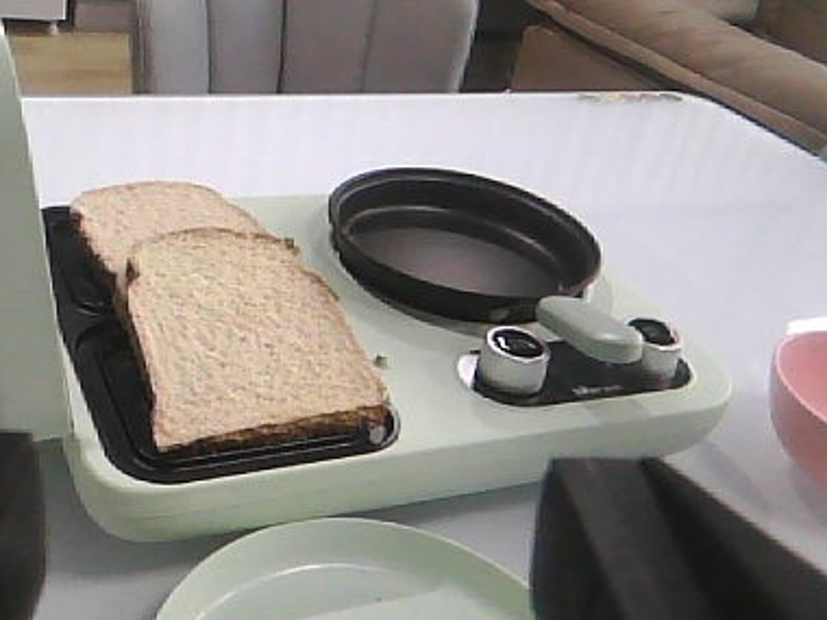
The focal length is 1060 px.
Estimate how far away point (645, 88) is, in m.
1.802
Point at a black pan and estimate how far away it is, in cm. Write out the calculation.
Pixel: (455, 246)
Edge pixels: (329, 214), (593, 280)
Size in the image = √((593 − 329)² + (280 − 214)²) = 272 px
True size ≈ 15.6 cm
Depth = focal length × true size ÷ size in the image = 1060 × 15.6 ÷ 272 = 60.8 cm
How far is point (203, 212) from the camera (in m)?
0.619
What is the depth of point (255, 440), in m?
0.462
